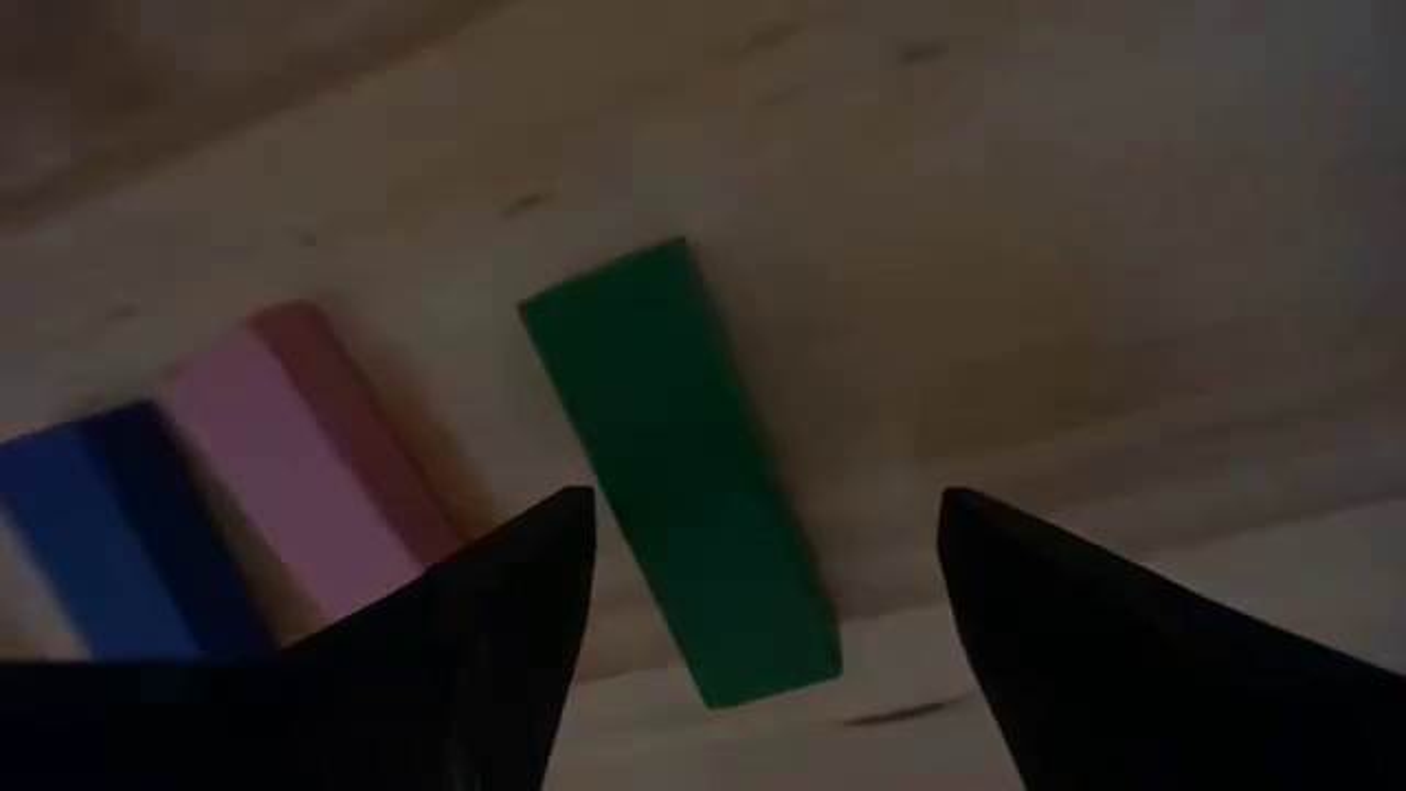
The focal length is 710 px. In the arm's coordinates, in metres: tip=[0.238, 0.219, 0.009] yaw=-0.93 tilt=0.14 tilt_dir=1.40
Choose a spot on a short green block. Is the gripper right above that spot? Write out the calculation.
Short green block: pixel (677, 473)
Spot straight below the gripper: (773, 518)
Error right in the image ≈ -0.015 m
Error up in the image ≈ 0.008 m
Image right, in the arm's axes = (cos(yaw), sin(yaw)) = (cos(-0.93), sin(-0.93)) = (0.598, -0.802)
Image up, in the arm's axes = (-sin(yaw), cos(yaw)) = (0.802, 0.598)
Move = error right × image right + error up × image up = -0.015 × (0.598, -0.802) + 0.008 × (0.802, 0.598) = (-0.003, 0.017) m
Goal = tip + move = (0.238, 0.219) + (-0.003, 0.017) = (0.235, 0.236) m
Distance to move = √((-0.003)² + 0.017²) = 0.017 m
Lined up (within 0.02 m)? 0.017 < 0.02, so yes
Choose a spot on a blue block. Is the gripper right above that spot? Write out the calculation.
Blue block: pixel (88, 528)
Spot straight below the gripper: (773, 518)
Error right in the image ≈ -0.124 m
Error up in the image ≈ -0.006 m
Image right, in the arm's axes = (cos(yaw), sin(yaw)) = (cos(-0.93), sin(-0.93)) = (0.598, -0.802)
Image up, in the arm's axes = (-sin(yaw), cos(yaw)) = (0.802, 0.598)
Move = error right × image right + error up × image up = -0.124 × (0.598, -0.802) + (-0.006) × (0.802, 0.598) = (-0.079, 0.096) m
Goal = tip + move = (0.238, 0.219) + (-0.079, 0.096) = (0.159, 0.315) m
Distance to move = √((-0.079)² + 0.096²) = 0.124 m
Lined up (within 0.02 m)? 0.124 ≥ 0.02, so no
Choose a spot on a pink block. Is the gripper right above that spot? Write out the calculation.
Pink block: pixel (326, 473)
Spot straight below the gripper: (773, 518)
Error right in the image ≈ -0.078 m
Error up in the image ≈ 0.004 m
Image right, in the arm's axes = (cos(yaw), sin(yaw)) = (cos(-0.93), sin(-0.93)) = (0.598, -0.802)
Image up, in the arm's axes = (-sin(yaw), cos(yaw)) = (0.802, 0.598)
Move = error right × image right + error up × image up = -0.078 × (0.598, -0.802) + 0.004 × (0.802, 0.598) = (-0.043, 0.065) m
Goal = tip + move = (0.238, 0.219) + (-0.043, 0.065) = (0.195, 0.284) m
Distance to move = √((-0.043)² + 0.065²) = 0.078 m
Lined up (within 0.02 m)? 0.078 ≥ 0.02, so no
